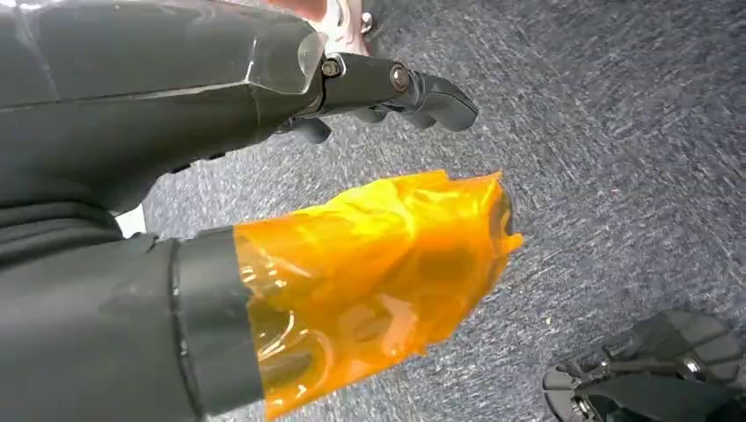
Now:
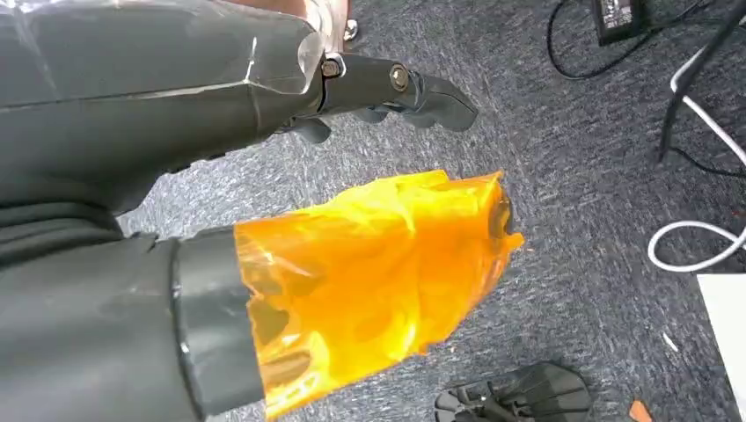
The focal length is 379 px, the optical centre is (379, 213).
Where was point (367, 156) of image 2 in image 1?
[407, 139]
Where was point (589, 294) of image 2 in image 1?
[703, 221]
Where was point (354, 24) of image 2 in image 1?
[368, 16]
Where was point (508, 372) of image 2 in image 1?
[622, 332]
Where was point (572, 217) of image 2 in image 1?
[657, 143]
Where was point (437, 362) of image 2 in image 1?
[533, 339]
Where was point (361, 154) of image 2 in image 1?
[400, 139]
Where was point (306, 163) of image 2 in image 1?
[345, 163]
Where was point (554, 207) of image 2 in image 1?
[633, 138]
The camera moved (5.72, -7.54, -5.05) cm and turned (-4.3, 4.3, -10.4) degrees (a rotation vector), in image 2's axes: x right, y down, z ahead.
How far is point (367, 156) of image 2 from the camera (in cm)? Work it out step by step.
Match in image 1: (407, 139)
Lens distortion: small
Corrected for the turn = (407, 139) rotated by (4.3, -4.3, 10.4) degrees = (395, 113)
Shift in y = 113 − 156 = -43 px
Pixels from centre = 113 − 213 = -100 px
Depth = (focal length × move down − pixels from centre × move ahead) ÷ shift = (379 × (-7.54) − (-100) × (-5.05)) ÷ (-43) = (-2857.66 − 505) ÷ (-43) = -3362.66 ÷ (-43) = 78.2 cm
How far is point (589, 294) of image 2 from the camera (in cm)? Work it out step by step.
Match in image 1: (703, 221)
Lens distortion: small
Corrected for the turn = (703, 221) rotated by (4.3, -4.3, 10.4) degrees = (652, 245)
Shift in x = 652 − 589 = 63 px
Pixels from centre = 652 − 379 = 273 px
Depth = (focal length × move right − pixels from centre × move ahead) ÷ shift = (379 × 5.72 − 273 × (-5.05)) ÷ 63 = (2167.88 − (-1378.65)) ÷ 63 = 3546.53 ÷ 63 = 56.3 cm
